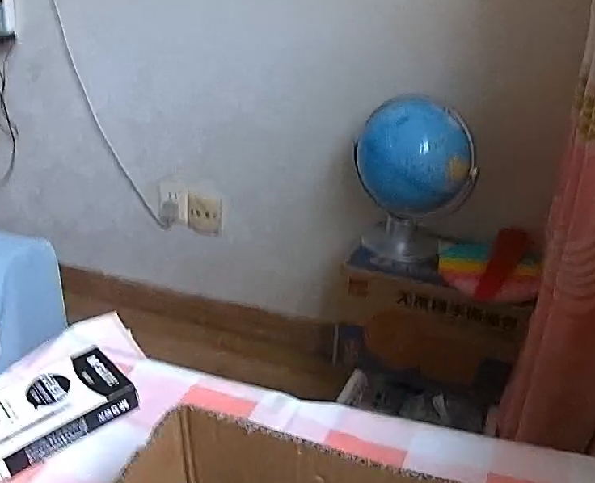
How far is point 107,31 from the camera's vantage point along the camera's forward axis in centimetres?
129.0

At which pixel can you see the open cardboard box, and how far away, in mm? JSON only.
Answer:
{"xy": [343, 476], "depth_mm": 288}

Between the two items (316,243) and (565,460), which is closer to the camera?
(565,460)

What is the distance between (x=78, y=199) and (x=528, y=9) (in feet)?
3.731

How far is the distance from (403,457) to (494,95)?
33.36 inches

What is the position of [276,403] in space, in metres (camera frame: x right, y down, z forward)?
(-0.016, 0.115, 0.420)

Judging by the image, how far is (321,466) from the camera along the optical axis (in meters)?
0.291

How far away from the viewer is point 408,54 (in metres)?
1.087

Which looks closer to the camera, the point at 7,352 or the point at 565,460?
the point at 565,460

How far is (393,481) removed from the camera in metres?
0.277

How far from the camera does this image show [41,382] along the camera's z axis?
41.0 cm

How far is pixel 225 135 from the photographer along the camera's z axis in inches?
50.67

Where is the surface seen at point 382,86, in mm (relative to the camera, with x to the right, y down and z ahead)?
(154, -300, 1127)

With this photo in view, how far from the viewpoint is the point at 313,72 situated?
1.167 meters

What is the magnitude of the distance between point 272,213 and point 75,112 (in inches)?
22.50

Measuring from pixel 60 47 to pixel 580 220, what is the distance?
1235 mm

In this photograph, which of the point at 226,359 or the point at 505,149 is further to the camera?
the point at 226,359

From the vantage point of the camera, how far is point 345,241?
1.270 m
